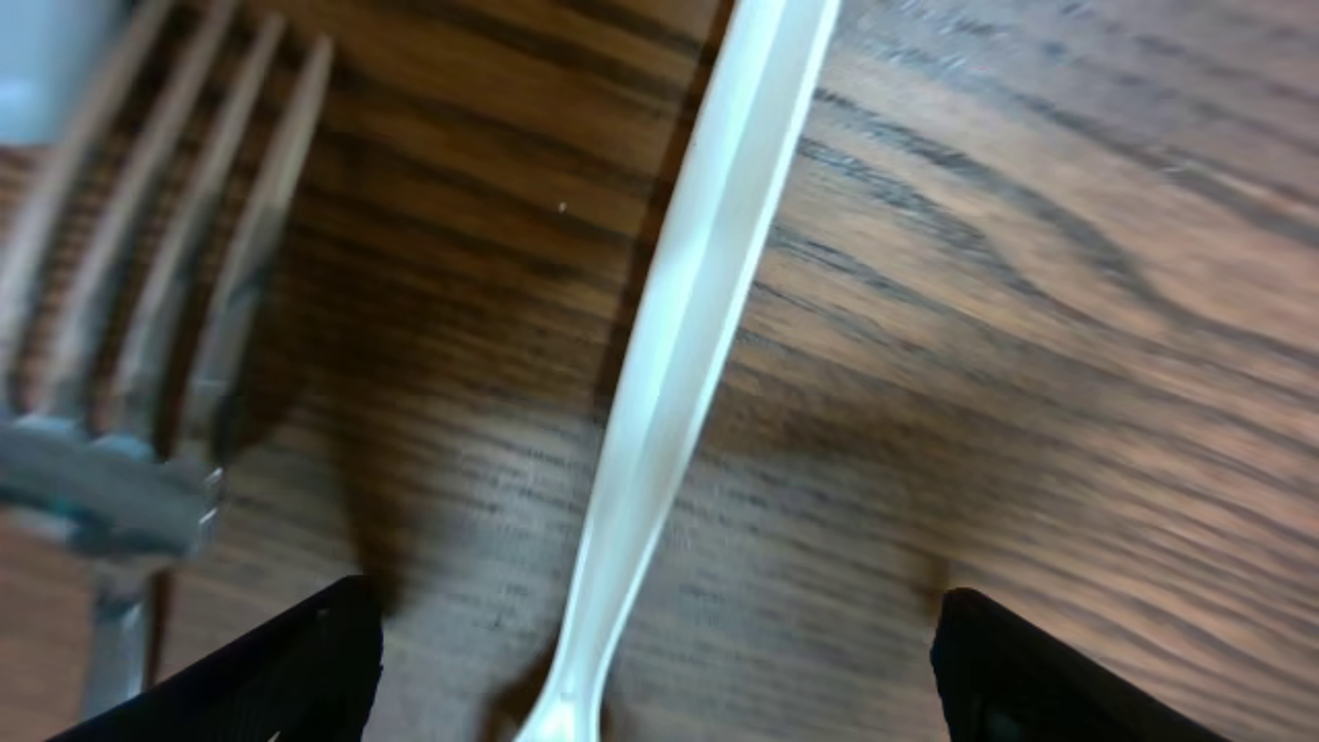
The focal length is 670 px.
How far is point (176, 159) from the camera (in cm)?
7.1
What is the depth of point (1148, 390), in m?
0.084
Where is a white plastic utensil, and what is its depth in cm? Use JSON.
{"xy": [775, 40], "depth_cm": 6.7}
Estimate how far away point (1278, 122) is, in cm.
7.2
